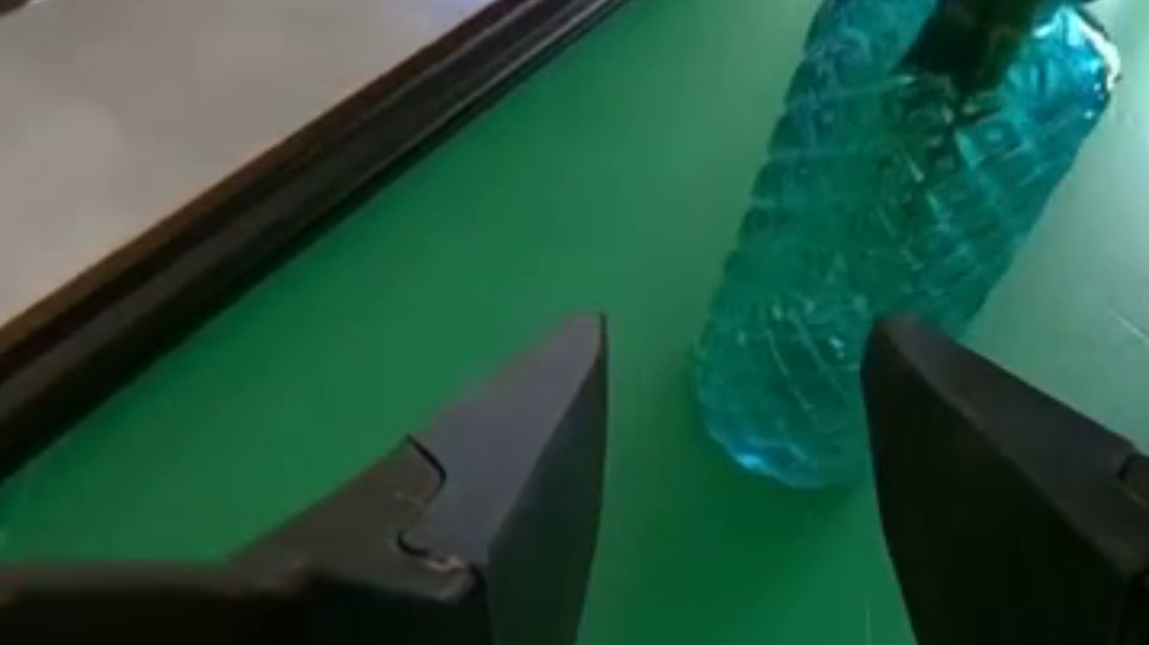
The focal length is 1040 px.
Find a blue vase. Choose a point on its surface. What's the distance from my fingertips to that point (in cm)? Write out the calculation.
Where the fingertips would meet: pixel (748, 355), depth ≈ 11.0 cm
Blue vase: pixel (945, 107), depth ≈ 16.5 cm
Ahead = object depth - fingertip depth = 16.5 - 11.0 = 5.5 cm
Right of the fingertips ≈ 3.6 cm
Down from the fingertips ≈ -3.0 cm
Distance = sqrt(ahead^2 + right^2 + down^2) = sqrt(5.5^2 + 3.6^2 + (-3.0)^2) = 7.2 cm
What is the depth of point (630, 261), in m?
0.290
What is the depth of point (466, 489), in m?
0.066
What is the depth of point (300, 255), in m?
0.272
